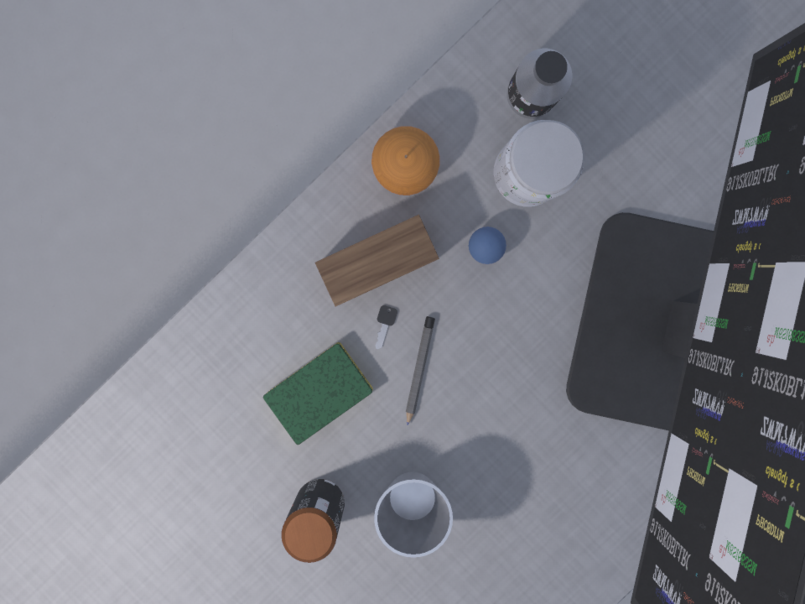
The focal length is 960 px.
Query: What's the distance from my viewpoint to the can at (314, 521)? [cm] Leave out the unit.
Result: 91.0
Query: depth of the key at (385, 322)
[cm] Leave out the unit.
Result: 103.5
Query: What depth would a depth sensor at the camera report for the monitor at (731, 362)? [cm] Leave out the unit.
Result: 78.7
